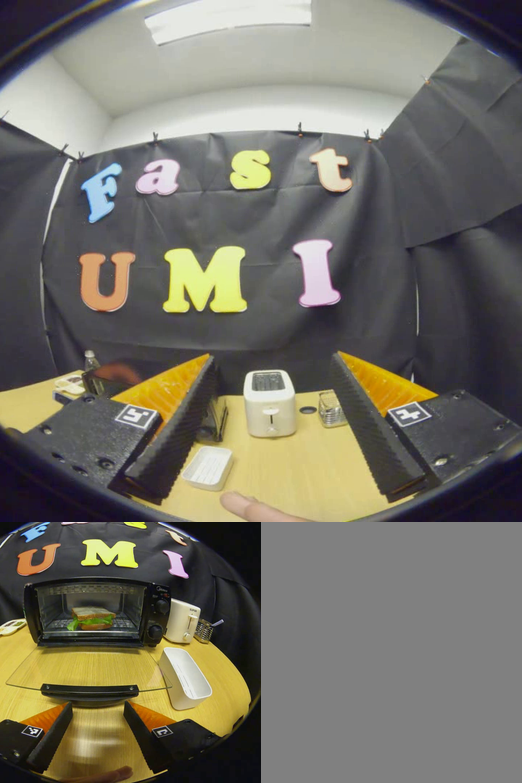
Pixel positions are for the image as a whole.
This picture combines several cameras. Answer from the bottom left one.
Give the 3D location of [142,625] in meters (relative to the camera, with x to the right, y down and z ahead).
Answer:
(0.032, -0.074, 0.278)

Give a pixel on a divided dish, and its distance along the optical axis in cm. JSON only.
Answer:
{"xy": [9, 627], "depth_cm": 29.5}

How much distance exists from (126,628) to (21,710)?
1.053 ft

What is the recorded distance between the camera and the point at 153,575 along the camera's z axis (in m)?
0.584

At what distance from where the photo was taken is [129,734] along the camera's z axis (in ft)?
0.422

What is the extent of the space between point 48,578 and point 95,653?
64.8 cm

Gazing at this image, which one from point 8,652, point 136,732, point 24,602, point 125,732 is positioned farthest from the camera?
point 8,652

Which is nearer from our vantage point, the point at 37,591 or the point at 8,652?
the point at 37,591

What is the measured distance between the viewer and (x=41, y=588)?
0.516ft

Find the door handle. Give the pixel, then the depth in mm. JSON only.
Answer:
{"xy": [90, 690], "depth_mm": 142}

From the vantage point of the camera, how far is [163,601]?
0.240 m

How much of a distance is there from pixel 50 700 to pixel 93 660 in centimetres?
13.6

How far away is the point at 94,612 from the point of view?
27.2 cm

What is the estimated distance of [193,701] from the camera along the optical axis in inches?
6.20

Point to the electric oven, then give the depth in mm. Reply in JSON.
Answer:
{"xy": [94, 611], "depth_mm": 277}

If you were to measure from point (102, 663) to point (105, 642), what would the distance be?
0.215 feet

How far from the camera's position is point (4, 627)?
277 millimetres

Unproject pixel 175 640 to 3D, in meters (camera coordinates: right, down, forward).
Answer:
(0.162, -0.048, 0.389)

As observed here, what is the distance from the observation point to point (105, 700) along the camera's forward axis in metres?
0.148

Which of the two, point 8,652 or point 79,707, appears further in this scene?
point 8,652

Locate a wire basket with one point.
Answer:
[204,630]
